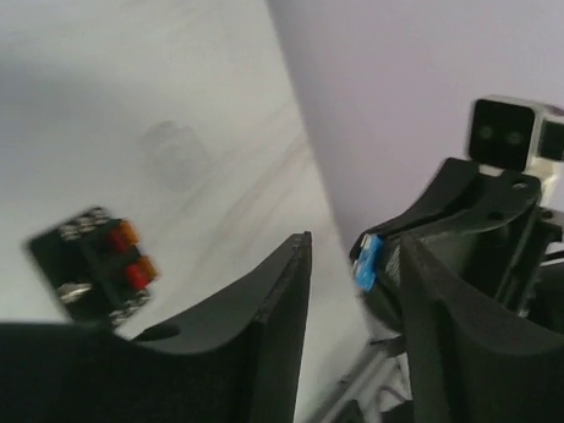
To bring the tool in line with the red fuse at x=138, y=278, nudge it left.
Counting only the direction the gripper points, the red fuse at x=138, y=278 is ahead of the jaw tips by 89 mm.
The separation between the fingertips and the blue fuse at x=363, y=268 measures 26 mm.
